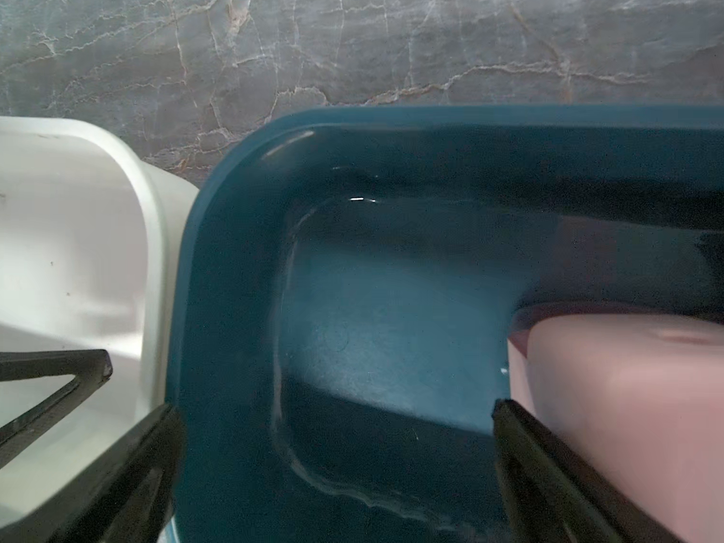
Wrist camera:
Give me the side offset to the dark blue tub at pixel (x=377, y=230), measured from the fingertips. [mm] Format: JSON Count right as positive.
Answer: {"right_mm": 20}
Homework: given the wrist camera view, must the robot's hand move up or down to point directly at the dark blue tub? Format: JSON
Answer: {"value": "up"}
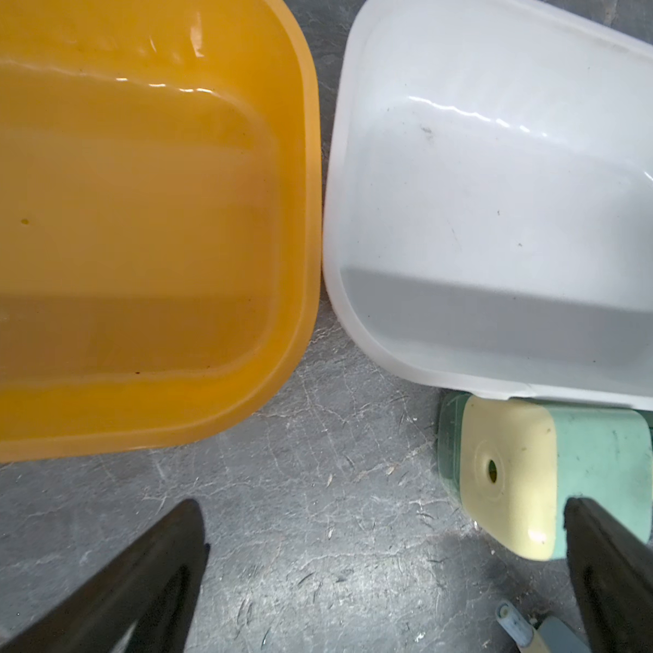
Give me the side offset to the yellow bin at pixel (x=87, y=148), measured from the fingertips. [mm] Format: JSON Positive means right.
Answer: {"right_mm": -135}
Homework: given the wrist camera view, must the robot's hand move up or down to point directly at the yellow bin? Format: JSON
Answer: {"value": "up"}
